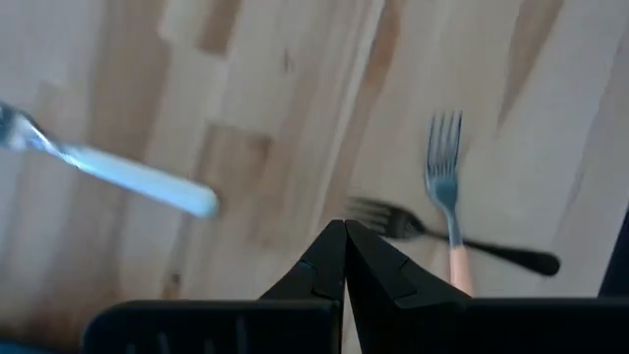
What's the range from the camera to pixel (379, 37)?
21.3 cm.

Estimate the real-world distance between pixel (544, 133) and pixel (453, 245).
10.6 cm.

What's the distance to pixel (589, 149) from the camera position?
23.7 cm.

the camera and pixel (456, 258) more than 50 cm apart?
No.

